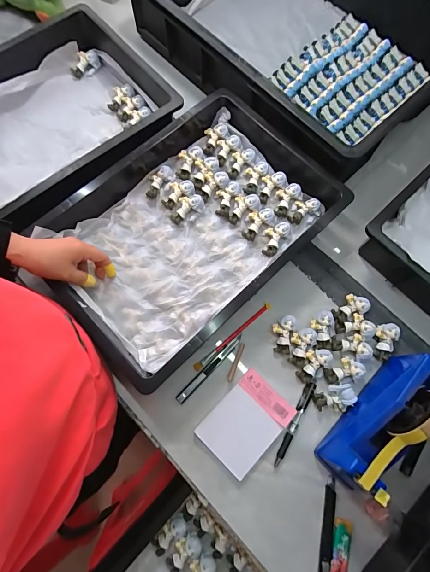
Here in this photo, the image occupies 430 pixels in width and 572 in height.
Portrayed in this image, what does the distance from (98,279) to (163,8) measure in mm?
585

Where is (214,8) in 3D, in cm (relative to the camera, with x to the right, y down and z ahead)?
(-0.1, -69.9, 80.6)

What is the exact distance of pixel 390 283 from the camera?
1.810 ft

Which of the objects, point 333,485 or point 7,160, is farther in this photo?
point 7,160

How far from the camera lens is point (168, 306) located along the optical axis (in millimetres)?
509

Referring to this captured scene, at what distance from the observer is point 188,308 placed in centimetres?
50.8

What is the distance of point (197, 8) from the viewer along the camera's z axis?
79.0cm

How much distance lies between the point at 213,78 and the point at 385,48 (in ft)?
1.195

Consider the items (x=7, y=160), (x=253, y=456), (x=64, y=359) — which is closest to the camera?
(x=64, y=359)

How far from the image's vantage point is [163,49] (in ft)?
2.590

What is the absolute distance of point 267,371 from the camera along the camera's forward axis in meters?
0.520

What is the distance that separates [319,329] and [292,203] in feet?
0.717

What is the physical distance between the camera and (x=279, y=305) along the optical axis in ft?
1.790

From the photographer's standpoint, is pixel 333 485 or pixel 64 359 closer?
pixel 64 359

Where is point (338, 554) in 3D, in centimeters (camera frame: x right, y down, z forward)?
(17.1, 37.3, 44.6)

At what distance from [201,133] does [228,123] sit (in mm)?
53

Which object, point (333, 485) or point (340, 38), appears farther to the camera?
point (340, 38)

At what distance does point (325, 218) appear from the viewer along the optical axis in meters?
0.497

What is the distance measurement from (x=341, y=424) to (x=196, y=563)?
325mm

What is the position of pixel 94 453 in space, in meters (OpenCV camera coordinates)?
(-0.148, 0.207, 0.396)

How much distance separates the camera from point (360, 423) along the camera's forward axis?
0.448 metres

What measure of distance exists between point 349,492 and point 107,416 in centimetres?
36.9

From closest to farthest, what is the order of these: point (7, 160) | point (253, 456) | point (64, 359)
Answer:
point (64, 359) → point (253, 456) → point (7, 160)
